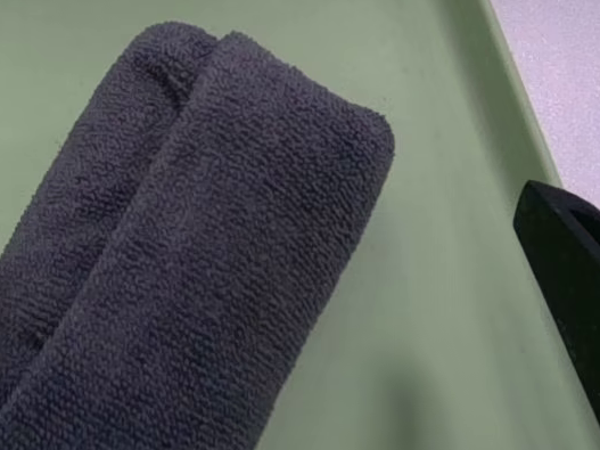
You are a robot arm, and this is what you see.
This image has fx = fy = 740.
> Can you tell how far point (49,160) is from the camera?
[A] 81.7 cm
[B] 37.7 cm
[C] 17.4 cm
C
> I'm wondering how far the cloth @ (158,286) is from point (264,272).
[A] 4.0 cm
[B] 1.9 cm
B
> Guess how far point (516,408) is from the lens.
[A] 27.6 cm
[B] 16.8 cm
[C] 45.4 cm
B
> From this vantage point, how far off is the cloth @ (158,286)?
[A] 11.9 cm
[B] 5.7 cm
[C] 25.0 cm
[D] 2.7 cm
A
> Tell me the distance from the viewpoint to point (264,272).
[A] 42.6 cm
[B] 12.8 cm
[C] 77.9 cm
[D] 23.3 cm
B
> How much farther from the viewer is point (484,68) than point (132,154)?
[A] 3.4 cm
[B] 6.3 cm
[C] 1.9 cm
B
